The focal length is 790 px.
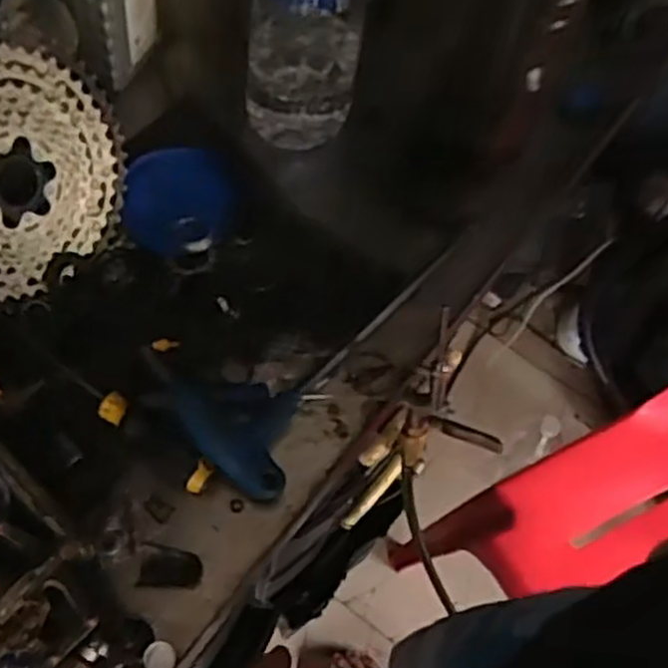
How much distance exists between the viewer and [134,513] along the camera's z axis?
1.821 ft

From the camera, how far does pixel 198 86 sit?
0.782 meters

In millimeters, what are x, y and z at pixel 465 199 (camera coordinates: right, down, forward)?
(97, -101, 687)

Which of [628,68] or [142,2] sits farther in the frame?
[628,68]

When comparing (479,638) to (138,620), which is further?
(479,638)

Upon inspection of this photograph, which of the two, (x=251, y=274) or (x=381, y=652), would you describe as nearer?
(x=251, y=274)

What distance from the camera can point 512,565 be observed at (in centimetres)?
101.5

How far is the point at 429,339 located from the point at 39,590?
356 millimetres

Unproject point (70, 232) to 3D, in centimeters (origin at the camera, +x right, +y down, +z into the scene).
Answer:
(-20.7, -7.8, 61.3)

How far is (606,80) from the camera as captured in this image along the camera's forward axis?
789mm

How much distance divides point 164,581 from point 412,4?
0.586m

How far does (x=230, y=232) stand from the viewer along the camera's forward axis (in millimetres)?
668

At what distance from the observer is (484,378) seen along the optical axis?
58.67 inches

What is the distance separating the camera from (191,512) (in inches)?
22.18

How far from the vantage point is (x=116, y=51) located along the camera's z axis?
696mm

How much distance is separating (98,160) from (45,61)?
78mm

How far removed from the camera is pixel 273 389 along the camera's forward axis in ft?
2.009

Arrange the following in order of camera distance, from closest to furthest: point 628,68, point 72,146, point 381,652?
1. point 72,146
2. point 628,68
3. point 381,652

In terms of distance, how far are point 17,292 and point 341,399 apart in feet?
0.873

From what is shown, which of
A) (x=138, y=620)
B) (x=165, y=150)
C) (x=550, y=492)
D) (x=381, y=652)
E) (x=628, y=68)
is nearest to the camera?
(x=138, y=620)

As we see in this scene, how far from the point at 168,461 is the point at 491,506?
604mm

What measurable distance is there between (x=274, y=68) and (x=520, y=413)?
963mm

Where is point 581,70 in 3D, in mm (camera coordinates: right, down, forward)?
(204, -220, 785)
